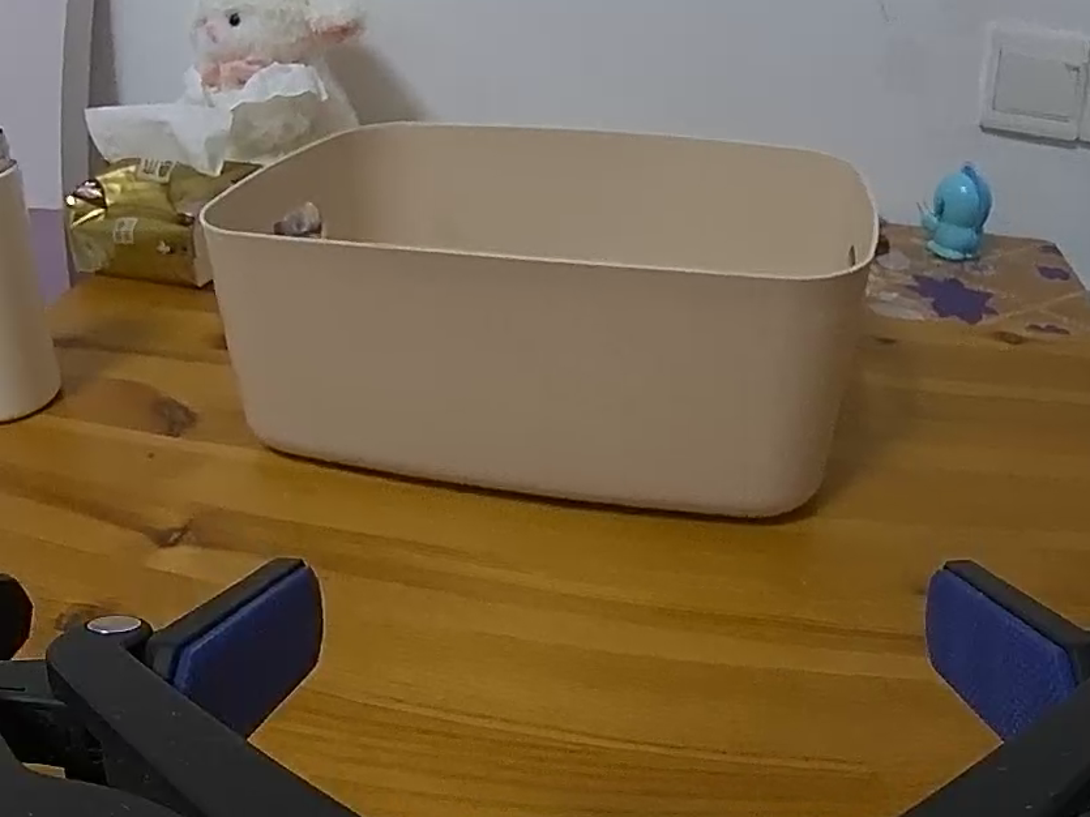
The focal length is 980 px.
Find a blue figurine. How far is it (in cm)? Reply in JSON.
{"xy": [958, 209], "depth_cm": 69.5}
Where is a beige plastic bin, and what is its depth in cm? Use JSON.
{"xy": [581, 315], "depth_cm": 36.2}
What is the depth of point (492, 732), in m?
0.30
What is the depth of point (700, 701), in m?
0.32
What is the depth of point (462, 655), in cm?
33.4
